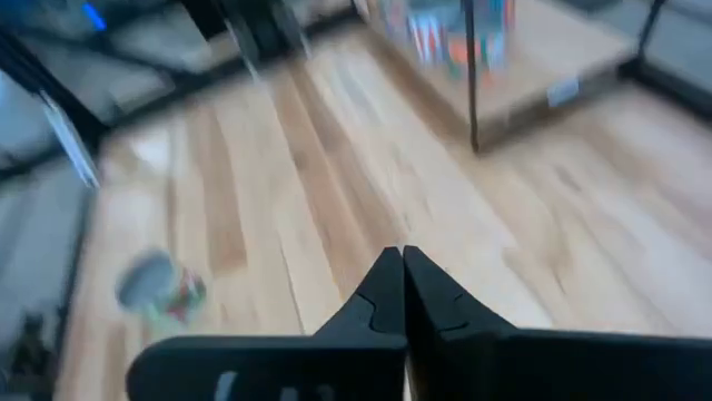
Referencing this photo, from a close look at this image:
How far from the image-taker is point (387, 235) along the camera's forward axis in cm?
38.3

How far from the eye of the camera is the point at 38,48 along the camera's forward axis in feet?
1.780

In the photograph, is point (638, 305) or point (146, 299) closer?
point (638, 305)

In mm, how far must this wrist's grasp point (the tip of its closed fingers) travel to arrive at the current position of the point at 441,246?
260

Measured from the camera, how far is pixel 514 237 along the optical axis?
34.3 cm

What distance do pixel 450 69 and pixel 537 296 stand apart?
27.0cm

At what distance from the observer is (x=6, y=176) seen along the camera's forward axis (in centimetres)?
65.1

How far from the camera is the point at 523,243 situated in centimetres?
33.7

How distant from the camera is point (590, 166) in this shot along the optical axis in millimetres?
365

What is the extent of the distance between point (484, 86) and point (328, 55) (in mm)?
325

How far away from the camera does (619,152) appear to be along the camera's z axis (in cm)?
36.6

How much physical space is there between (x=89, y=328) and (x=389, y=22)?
545 mm

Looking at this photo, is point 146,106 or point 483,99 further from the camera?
point 146,106

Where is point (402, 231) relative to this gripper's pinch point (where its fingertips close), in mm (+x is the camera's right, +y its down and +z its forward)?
(33, 11, 272)

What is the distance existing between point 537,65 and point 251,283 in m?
0.403

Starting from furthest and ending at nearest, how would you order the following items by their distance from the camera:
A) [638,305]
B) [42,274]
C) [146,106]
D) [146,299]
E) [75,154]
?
[146,106] → [75,154] → [42,274] → [146,299] → [638,305]

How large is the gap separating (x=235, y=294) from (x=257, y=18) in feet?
1.580

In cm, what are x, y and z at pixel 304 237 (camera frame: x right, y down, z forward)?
(-6.4, 3.9, 41.1)

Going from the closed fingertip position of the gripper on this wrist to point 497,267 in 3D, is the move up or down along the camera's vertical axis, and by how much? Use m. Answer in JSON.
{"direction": "down", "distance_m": 0.041}

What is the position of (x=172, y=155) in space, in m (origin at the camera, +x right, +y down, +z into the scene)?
(-0.305, -0.077, 0.584)

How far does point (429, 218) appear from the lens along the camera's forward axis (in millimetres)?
381

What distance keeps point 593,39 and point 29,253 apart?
0.807 metres

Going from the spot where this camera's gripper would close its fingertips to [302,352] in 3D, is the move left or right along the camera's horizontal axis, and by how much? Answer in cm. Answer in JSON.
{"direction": "left", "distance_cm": 1.6}

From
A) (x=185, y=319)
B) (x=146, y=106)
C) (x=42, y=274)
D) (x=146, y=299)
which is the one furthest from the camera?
(x=146, y=106)

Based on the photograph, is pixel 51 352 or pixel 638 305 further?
pixel 51 352

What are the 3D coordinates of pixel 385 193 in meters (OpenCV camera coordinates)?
(0.028, -0.011, 0.417)

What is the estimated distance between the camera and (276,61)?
66.9 centimetres
